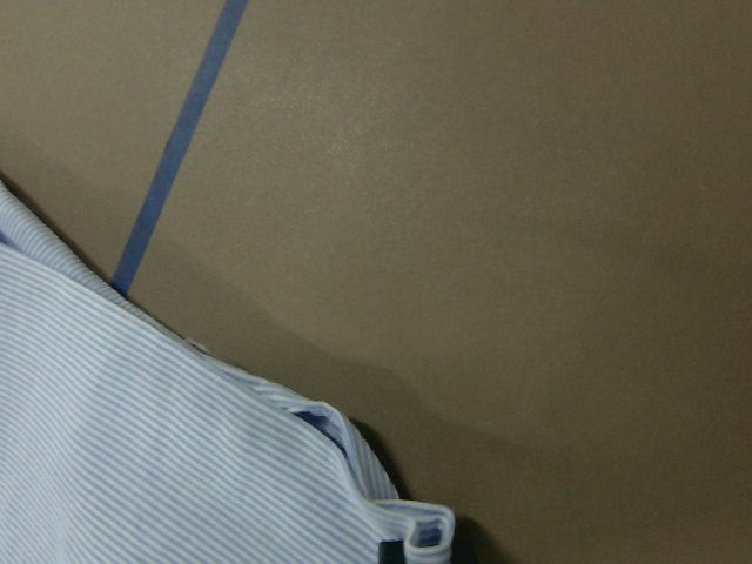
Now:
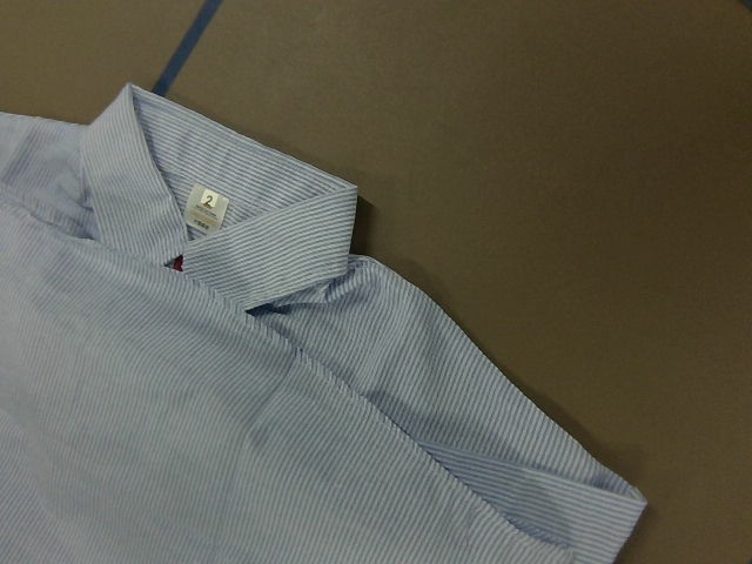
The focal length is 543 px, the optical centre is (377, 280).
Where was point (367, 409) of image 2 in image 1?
out of view
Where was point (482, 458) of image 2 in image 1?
out of view
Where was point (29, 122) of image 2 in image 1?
out of view
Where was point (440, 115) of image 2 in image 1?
[579, 273]
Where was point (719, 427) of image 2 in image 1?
out of view
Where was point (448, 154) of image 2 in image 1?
[612, 340]
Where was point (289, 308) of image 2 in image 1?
out of view
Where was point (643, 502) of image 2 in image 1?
out of view
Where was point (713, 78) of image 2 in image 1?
out of view
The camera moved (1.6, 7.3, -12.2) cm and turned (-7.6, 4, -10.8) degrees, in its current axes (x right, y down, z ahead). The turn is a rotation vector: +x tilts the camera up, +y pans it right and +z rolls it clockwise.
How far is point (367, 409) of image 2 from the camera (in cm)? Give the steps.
Same point in image 1: out of view, so can't triangulate
Estimated depth ≈ 27.6 cm
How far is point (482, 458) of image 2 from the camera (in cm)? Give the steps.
Same point in image 1: out of view, so can't triangulate
Estimated depth ≈ 26.5 cm
